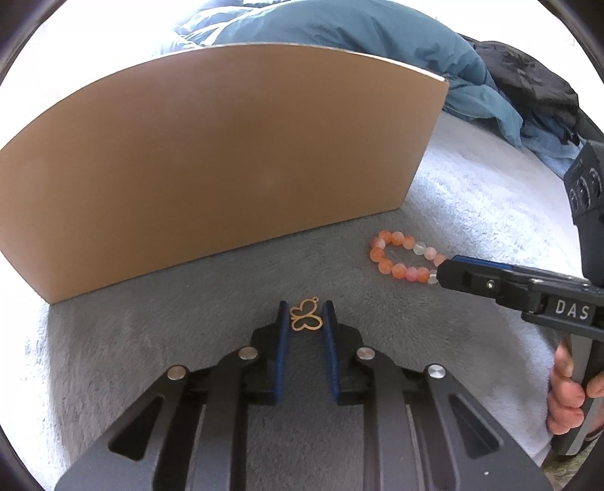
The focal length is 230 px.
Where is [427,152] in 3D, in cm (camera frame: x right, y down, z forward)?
(16.8, -13.7, 25.6)

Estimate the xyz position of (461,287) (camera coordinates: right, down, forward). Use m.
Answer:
(0.092, 0.019, 0.110)

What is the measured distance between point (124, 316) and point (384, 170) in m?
0.18

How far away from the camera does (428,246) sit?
14.6 cm

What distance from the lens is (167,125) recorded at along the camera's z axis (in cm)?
6.4

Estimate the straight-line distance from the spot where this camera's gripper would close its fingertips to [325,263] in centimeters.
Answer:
3.3

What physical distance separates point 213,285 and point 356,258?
3.37 inches

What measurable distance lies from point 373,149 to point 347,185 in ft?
0.09

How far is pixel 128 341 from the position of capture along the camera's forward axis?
0.09m

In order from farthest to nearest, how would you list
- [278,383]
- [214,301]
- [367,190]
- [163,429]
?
[367,190]
[214,301]
[278,383]
[163,429]

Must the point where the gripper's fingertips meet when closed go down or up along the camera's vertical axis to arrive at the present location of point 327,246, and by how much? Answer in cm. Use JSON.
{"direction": "up", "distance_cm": 4.0}

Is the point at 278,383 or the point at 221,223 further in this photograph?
the point at 221,223

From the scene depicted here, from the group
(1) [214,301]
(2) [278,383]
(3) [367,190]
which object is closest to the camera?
(2) [278,383]

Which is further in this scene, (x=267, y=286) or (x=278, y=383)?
(x=267, y=286)

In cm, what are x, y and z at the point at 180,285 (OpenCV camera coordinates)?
(-6.9, 1.7, 11.8)

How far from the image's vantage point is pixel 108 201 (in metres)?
0.07

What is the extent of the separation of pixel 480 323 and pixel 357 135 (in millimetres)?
135

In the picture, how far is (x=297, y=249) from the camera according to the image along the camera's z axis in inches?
5.57

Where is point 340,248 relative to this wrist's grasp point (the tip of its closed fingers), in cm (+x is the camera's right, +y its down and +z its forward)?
(2.5, -3.8, 1.4)

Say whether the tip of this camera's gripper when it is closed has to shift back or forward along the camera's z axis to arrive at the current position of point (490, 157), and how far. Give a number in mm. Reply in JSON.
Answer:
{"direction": "forward", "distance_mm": 172}

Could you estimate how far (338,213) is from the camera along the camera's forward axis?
0.485 feet

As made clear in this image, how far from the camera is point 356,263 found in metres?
0.14

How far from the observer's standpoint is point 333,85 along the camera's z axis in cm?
7.7

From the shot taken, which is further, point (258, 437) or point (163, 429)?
point (258, 437)

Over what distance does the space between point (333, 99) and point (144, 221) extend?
0.10 m

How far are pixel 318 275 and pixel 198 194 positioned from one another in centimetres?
7.7

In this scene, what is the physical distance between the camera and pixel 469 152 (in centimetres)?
29.0
